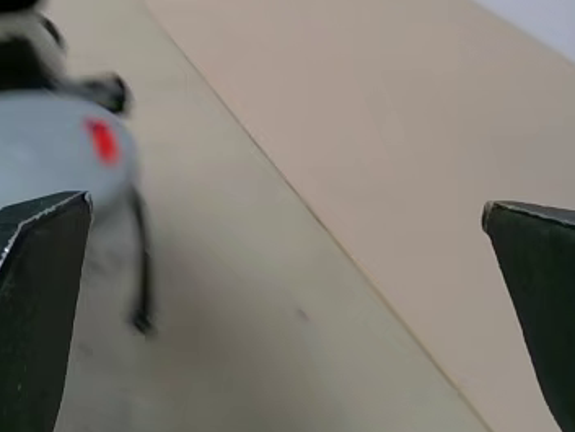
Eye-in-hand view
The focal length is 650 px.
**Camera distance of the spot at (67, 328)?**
Estimated at 9.0 cm.

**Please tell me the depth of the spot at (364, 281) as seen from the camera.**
Around 37.8 cm.

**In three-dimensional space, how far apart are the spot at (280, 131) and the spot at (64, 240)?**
About 39.0 cm, straight-line.

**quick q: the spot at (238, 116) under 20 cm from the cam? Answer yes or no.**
No.

